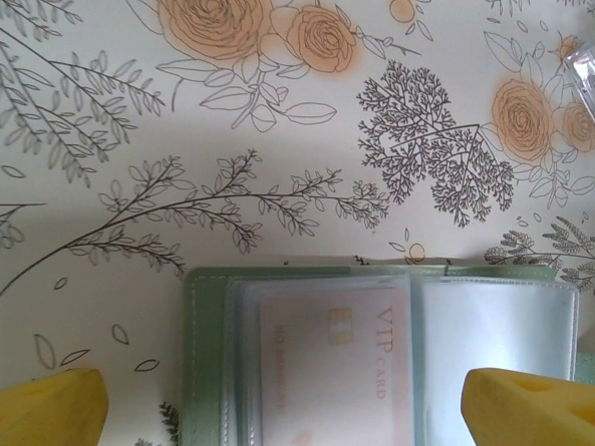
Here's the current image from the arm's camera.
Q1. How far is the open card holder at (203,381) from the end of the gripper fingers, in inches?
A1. 1.7 in.

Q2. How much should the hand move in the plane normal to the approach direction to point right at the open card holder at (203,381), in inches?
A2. 1.2 in to the left and 0.8 in down.

